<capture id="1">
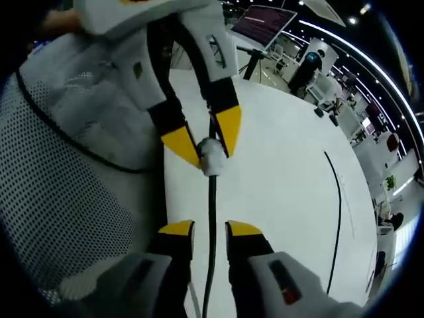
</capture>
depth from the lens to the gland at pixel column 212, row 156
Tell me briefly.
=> I'd say 11.2 cm.
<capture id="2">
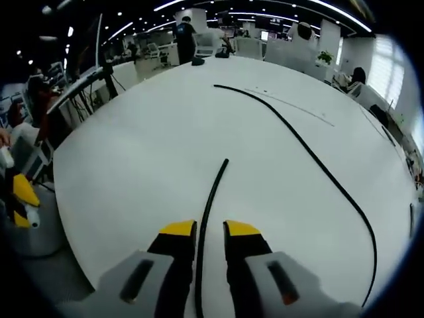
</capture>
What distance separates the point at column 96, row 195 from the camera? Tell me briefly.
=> About 17.5 cm.
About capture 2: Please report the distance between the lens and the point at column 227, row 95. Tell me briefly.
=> It's about 34.7 cm away.
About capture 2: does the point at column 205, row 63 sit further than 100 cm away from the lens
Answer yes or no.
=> no
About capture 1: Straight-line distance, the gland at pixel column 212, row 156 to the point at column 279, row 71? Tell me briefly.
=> Best guess: 504.9 cm.
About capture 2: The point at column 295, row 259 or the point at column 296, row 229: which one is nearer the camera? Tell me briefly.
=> The point at column 295, row 259 is closer.
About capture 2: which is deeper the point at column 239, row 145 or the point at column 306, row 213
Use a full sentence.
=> The point at column 239, row 145 is the more distant one.
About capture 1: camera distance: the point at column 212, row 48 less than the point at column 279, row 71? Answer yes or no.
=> yes
